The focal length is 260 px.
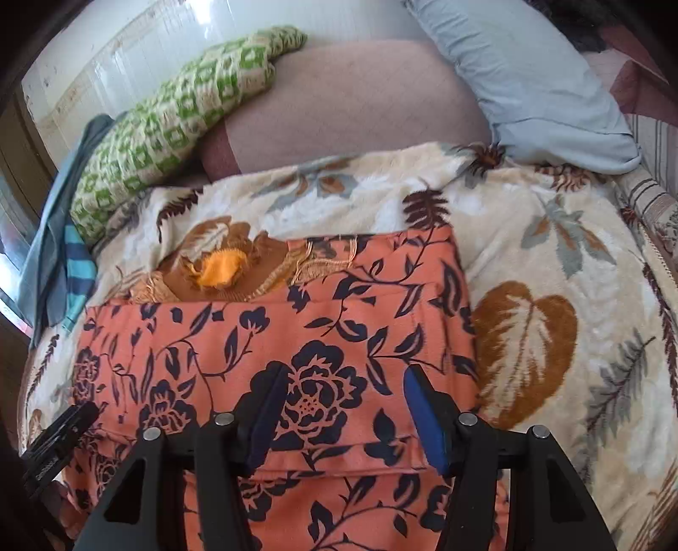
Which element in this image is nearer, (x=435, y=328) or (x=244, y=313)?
(x=435, y=328)

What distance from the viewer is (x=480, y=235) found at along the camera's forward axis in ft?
0.802

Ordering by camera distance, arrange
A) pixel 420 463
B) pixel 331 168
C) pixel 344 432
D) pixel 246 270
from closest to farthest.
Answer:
1. pixel 420 463
2. pixel 344 432
3. pixel 246 270
4. pixel 331 168

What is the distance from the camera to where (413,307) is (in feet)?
0.600

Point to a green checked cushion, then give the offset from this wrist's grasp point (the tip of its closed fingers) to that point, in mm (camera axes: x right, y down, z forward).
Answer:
[177,110], offset (-262, -332, 138)

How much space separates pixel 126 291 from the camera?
0.288 meters

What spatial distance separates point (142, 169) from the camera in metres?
0.311

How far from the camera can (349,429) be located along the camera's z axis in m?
0.150

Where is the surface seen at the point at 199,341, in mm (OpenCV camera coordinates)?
(-121, 36, 195)

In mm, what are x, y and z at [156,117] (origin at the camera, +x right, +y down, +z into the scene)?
(-306, -295, 263)

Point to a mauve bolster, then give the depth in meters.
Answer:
(347, 102), 0.336 meters

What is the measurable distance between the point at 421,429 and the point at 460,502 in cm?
4.3

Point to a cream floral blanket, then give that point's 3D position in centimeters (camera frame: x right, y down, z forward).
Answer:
(551, 263), at (22.2, -3.8, 21.3)

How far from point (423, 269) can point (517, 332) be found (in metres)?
0.102

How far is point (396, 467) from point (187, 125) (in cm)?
50.0

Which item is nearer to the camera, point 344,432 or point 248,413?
point 248,413

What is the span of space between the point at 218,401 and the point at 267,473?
0.064 meters

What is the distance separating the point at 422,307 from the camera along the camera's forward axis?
0.593ft

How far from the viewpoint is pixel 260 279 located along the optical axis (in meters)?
0.239

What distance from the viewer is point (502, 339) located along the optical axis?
0.187m
